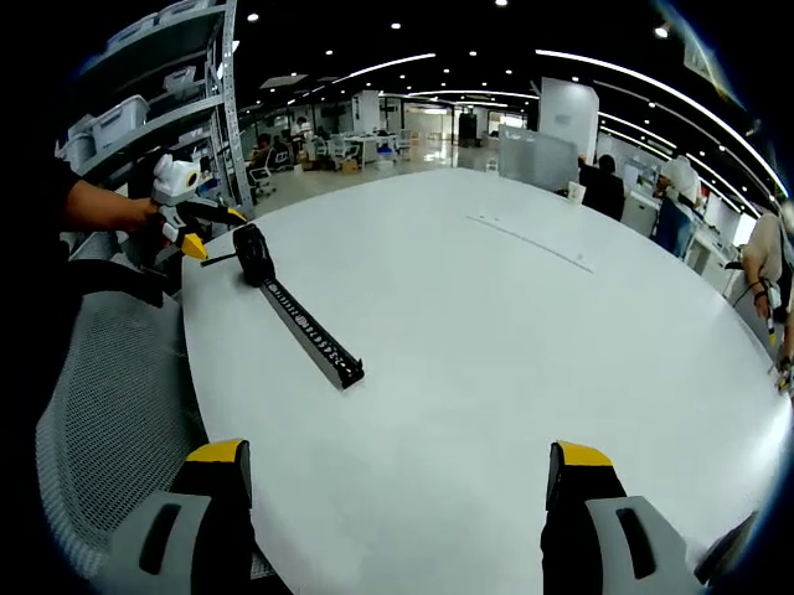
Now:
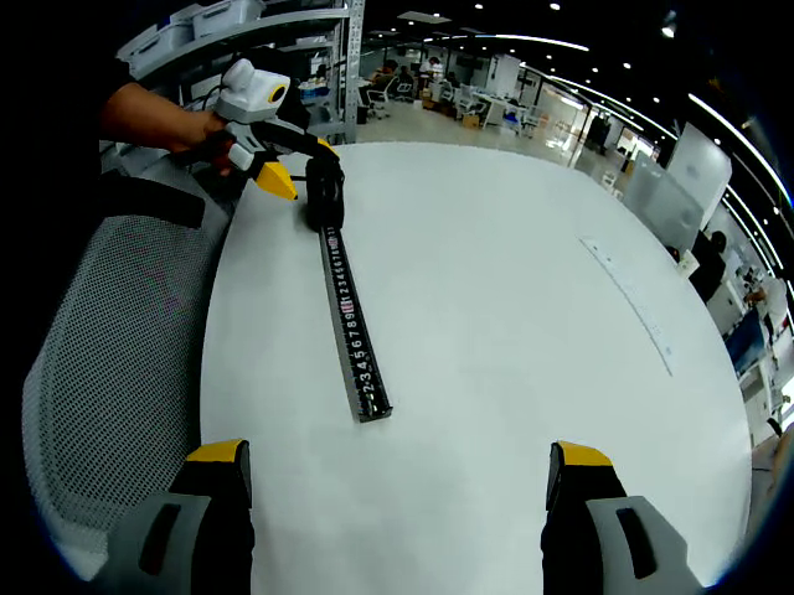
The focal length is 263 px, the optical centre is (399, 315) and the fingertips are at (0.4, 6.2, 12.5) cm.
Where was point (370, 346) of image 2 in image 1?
[334, 340]
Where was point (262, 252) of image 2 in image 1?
[213, 308]
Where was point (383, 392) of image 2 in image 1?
[355, 362]
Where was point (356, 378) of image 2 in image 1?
[333, 364]
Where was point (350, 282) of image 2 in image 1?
[297, 305]
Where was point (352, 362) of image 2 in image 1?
[325, 355]
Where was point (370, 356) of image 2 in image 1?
[337, 347]
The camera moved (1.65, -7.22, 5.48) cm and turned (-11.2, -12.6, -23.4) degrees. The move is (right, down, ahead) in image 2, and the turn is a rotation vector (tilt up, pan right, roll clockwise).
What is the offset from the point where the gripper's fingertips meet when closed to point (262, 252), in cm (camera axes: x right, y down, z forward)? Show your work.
In image 1: (213, 308)
Lens distortion: too large to triangulate
Estimated depth ≈ 28.2 cm
Right of the camera ≈ -16.7 cm
Down from the camera ≈ -7.7 cm
Offset = (right, down, depth) - fingertips = (-16.7, -7.7, 28.2) - (0.4, 6.2, 12.5) = (-17.1, -13.9, 15.7) cm
Between the fingers? no
